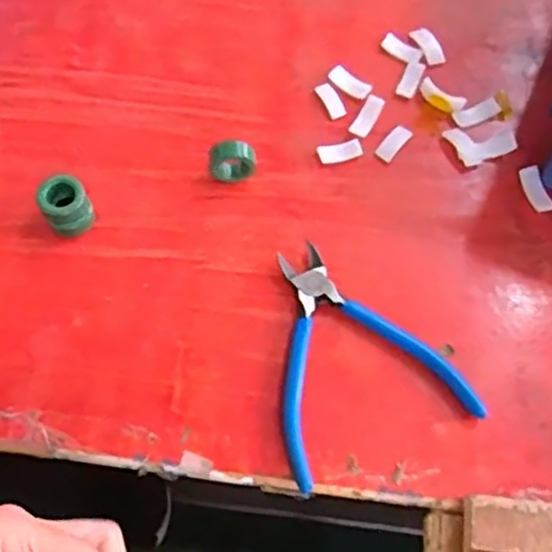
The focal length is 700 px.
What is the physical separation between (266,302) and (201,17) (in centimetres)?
24.5

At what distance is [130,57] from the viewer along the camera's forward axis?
535 mm

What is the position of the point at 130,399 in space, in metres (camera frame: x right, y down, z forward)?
(-0.088, 0.075, 0.417)

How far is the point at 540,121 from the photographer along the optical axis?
20.49 inches

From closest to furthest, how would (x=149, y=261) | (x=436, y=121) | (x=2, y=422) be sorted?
(x=2, y=422) < (x=149, y=261) < (x=436, y=121)

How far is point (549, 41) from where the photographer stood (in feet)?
1.84

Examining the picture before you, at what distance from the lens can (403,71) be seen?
54.0 cm

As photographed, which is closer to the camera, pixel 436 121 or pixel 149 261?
pixel 149 261

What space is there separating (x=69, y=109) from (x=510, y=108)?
315 millimetres

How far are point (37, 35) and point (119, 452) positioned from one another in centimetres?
32.5

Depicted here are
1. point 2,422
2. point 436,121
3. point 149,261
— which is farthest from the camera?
point 436,121

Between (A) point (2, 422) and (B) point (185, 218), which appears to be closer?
(A) point (2, 422)

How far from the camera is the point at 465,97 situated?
1.737 feet

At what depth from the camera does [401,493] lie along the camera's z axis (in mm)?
407

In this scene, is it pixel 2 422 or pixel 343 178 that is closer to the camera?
pixel 2 422

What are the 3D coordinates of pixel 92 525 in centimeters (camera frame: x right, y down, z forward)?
(-9.5, 12.9, 34.9)

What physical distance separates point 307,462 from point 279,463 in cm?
1.6

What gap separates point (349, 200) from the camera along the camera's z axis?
19.27 inches

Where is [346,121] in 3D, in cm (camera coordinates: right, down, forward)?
(4.9, -10.8, 51.8)

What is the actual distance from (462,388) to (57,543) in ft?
0.83

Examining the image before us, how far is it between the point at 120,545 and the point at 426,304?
240mm

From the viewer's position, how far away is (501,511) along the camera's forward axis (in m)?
0.39

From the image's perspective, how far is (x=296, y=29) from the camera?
1.803 feet
